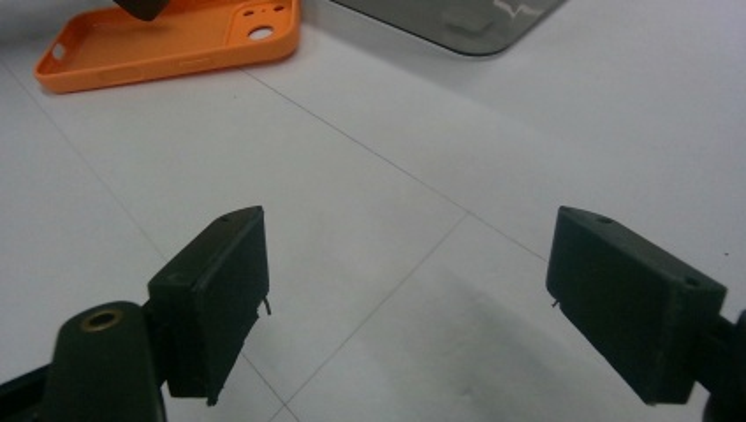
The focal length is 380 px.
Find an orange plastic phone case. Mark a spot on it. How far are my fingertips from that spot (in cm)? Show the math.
Where the fingertips would meet: pixel (402, 232), depth ≈ 11.2 cm
Orange plastic phone case: pixel (109, 50), depth ≈ 23.8 cm
Forward = object depth - fingertip depth = 23.8 - 11.2 = 12.6 cm
Right of the fingertips ≈ -17.3 cm
Down from the fingertips ≈ -10.7 cm
Total distance = √(forward² + right² + down²) = √(12.6² + (-17.3)² + (-10.7)²) = 23.9 cm
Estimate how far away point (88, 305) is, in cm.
14.0
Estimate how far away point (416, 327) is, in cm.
12.5
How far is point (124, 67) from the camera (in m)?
0.21
